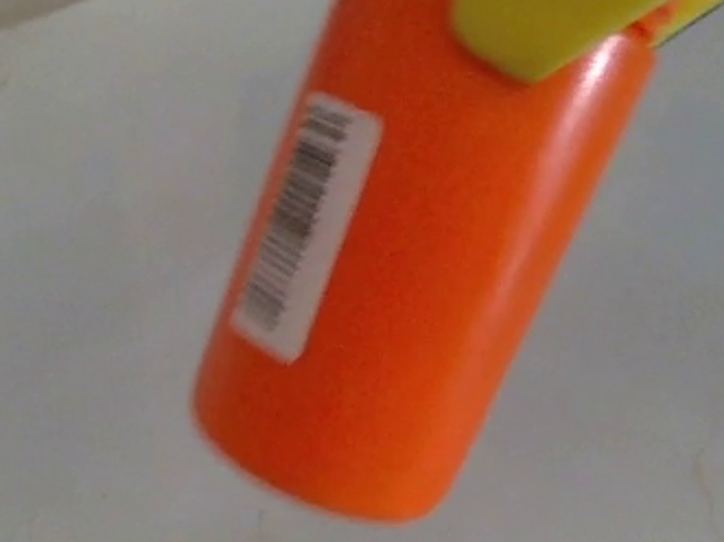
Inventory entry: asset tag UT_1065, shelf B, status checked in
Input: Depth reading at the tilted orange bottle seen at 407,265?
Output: Depth: 128 millimeters.
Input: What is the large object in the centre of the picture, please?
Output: An orange bottle
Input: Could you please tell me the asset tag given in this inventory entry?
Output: UT_1065
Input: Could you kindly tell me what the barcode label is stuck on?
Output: The barcode label is on the side of the orange bottle.
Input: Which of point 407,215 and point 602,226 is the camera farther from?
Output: Probably point 602,226.
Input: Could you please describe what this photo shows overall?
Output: A smooth orange bottle is seen close up and tilted against a plain, pale grey-white background. It has a white barcode label on its side, and a yellow-green piece is partly visible at the top. The picture is slightly blurry.
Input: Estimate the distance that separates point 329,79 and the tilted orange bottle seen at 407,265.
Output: 31 millimeters
